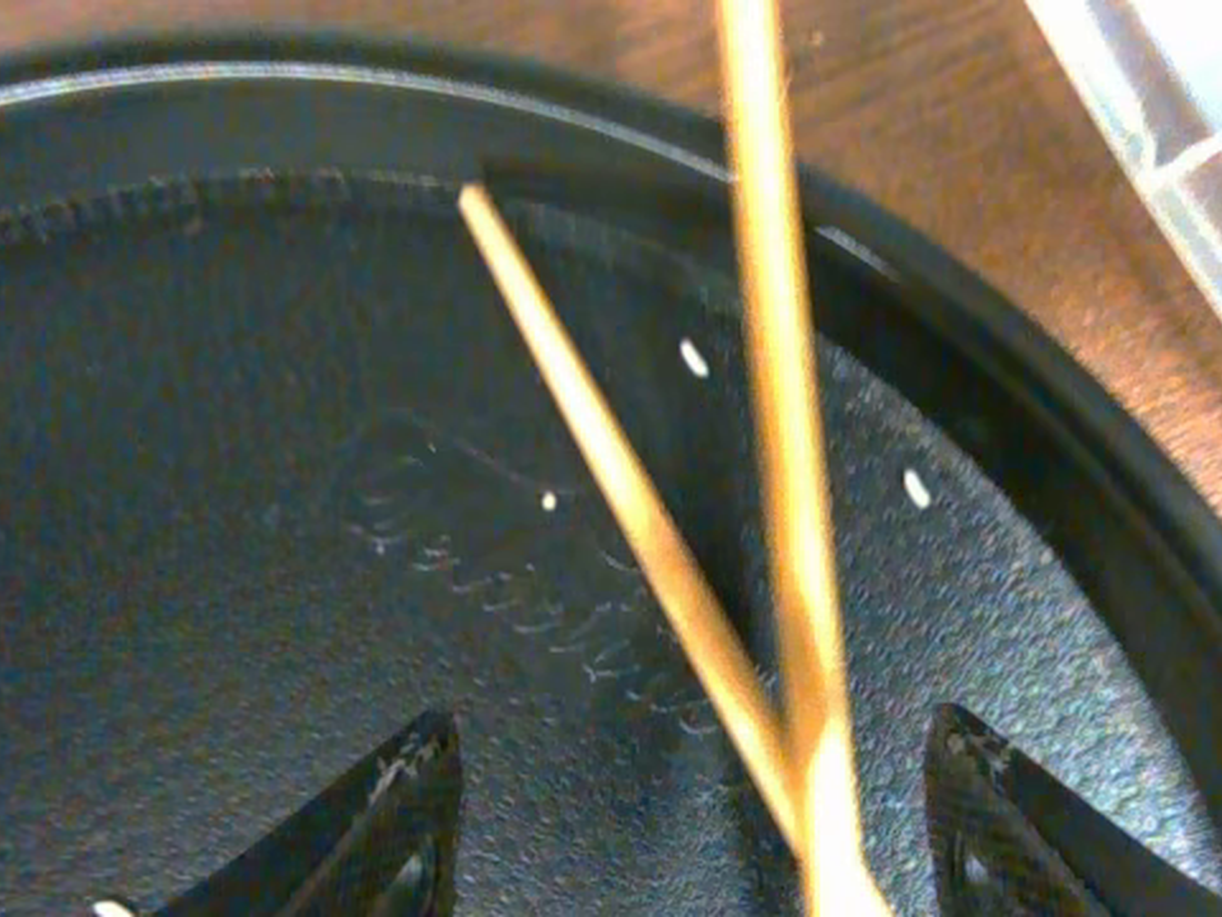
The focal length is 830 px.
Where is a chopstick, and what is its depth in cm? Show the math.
Position in the image: (688, 602)
Edge pixels: (472, 187), (794, 803)
Size in pixels = √((794 - 472)² + (803 - 187)²) = 695 px
Physical size ≈ 11.6 cm
Distance = focal length · physical size / size in pixels = 830 · 11.6 / 695 = 13.9 cm
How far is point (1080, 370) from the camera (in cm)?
12.2
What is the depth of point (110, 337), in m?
0.147
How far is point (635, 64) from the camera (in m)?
0.160
